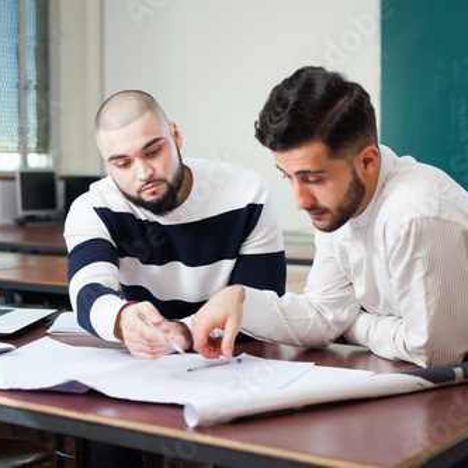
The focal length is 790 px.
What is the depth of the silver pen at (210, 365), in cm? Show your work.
Edge pixels: (186, 369), (242, 359)
Real size across the line of sight ≈ 9.9 cm
Size in pixels = sqrt((242 - 186)^2 + (369 - 359)^2) = 57 px
Distance from the camera = focal length * real size / size in pixels = 790 * 9.9 / 57 = 137.2 cm
